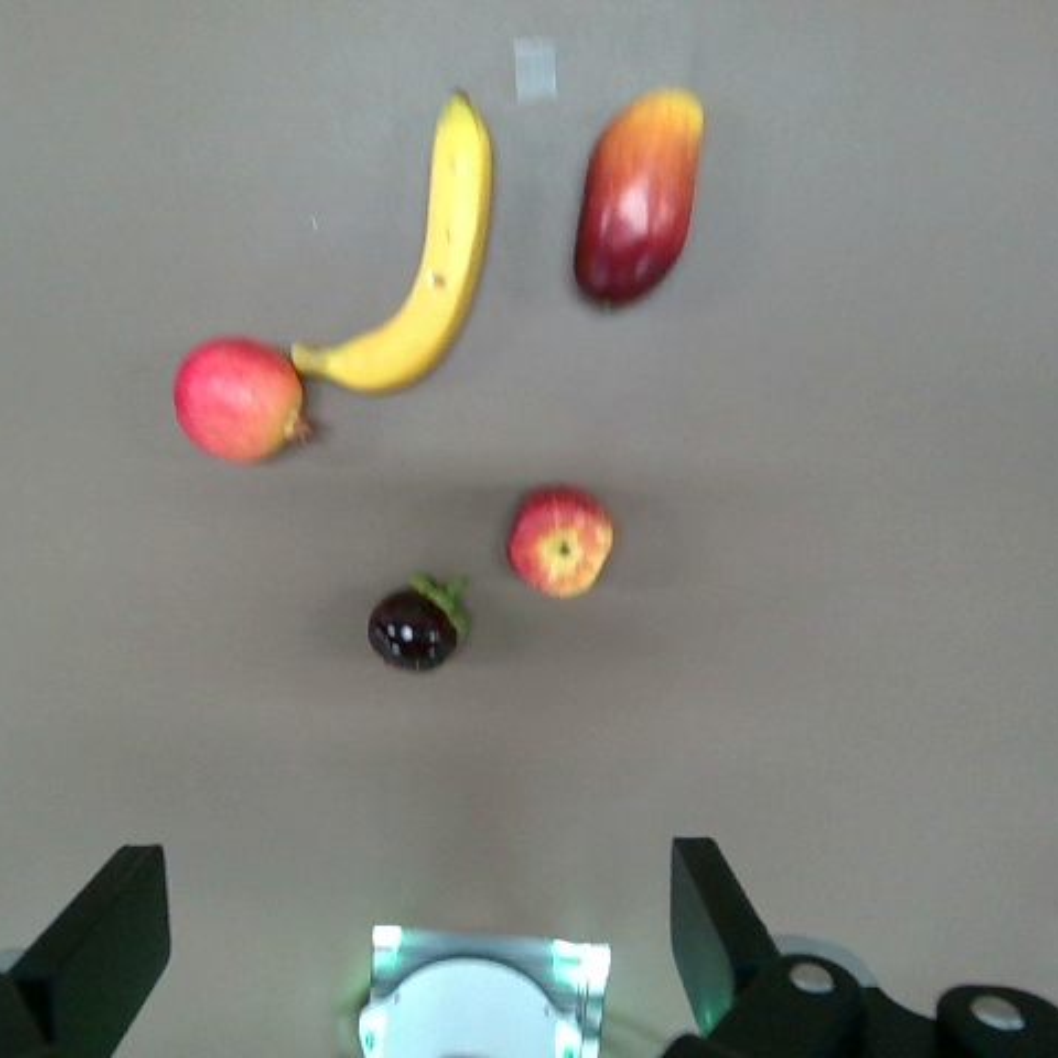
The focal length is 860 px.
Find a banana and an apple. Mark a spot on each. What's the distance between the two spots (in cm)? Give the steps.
Banana: pixel (428, 289), depth ~ 51.5 cm
Apple: pixel (558, 543), depth ~ 53.0 cm
Difference across the image ~ 17.3 cm
Depth difference = 53.0 - 51.5 = 1.5 cm
Total distance = sqrt(difference across the image**2 + depth difference**2) = sqrt(17.3**2 + 1.5**2) = 17.4 cm
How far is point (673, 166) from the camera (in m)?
0.474
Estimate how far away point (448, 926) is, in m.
0.703
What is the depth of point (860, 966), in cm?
68.9
